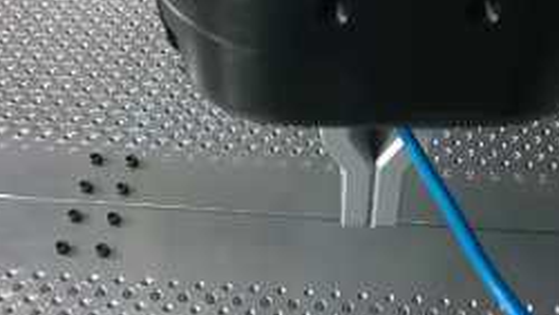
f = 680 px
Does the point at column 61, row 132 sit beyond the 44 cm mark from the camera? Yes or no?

yes

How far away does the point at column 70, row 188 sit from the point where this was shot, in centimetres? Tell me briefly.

56.6 cm from the camera.

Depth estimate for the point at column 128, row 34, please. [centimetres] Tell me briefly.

About 69.8 cm from the camera.

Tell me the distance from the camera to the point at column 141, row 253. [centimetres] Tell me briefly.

The point at column 141, row 253 sits about 52.1 cm away.

